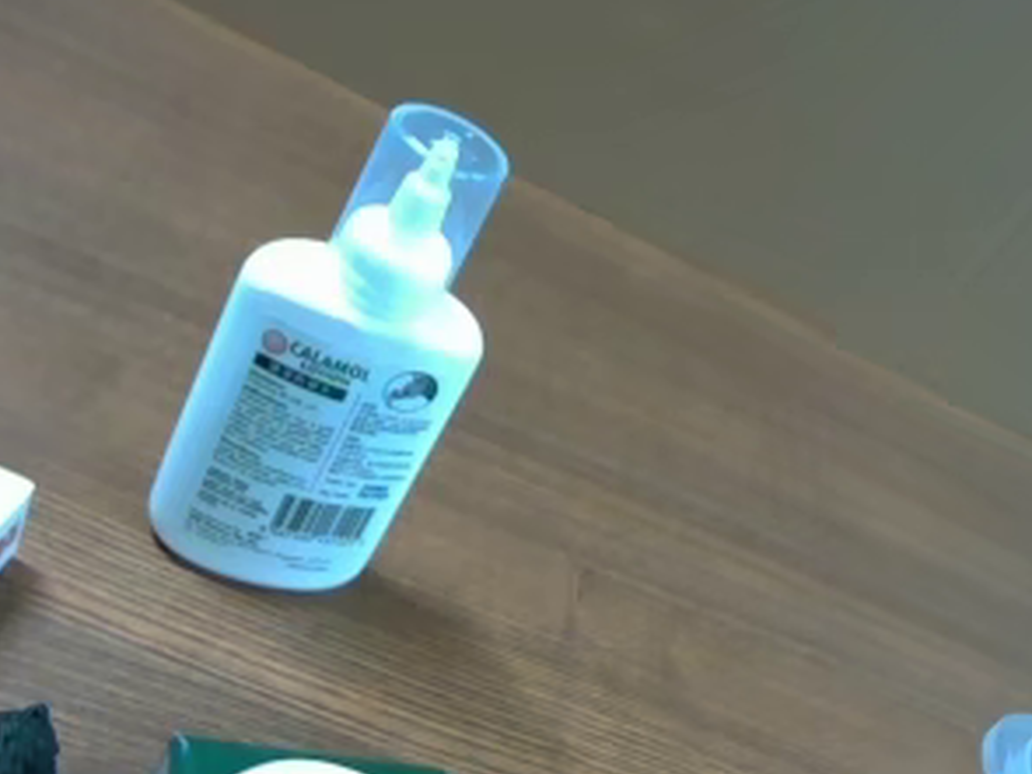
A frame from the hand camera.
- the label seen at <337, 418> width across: 2 in
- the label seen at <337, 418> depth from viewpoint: 11 in
